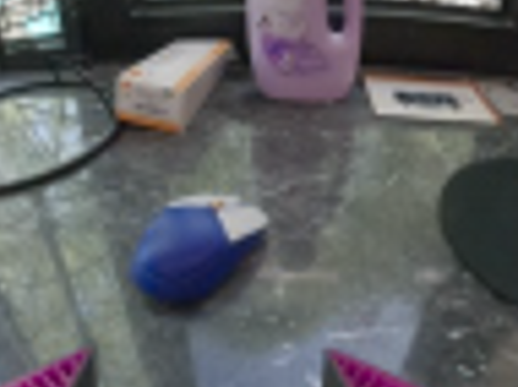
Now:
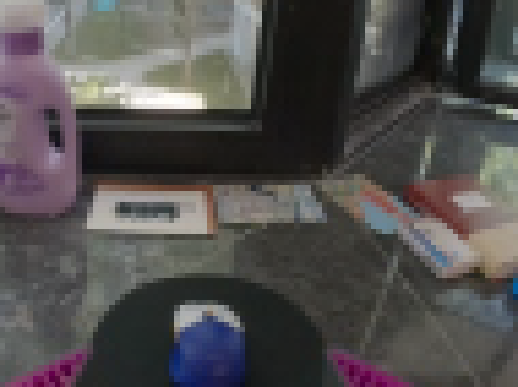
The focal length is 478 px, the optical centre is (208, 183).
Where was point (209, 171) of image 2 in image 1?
[466, 69]
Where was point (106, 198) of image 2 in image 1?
[380, 88]
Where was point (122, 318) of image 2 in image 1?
[461, 199]
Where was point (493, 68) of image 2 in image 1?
out of view
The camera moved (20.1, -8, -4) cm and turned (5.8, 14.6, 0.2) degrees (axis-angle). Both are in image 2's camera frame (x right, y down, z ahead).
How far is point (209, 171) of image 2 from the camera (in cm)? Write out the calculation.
Same point in image 1: (466, 69)
Lens distortion: too large to triangulate
Estimated depth ≈ 71.9 cm
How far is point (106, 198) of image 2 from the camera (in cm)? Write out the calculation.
Same point in image 1: (380, 88)
Lens distortion: too large to triangulate
Estimated depth ≈ 64.1 cm
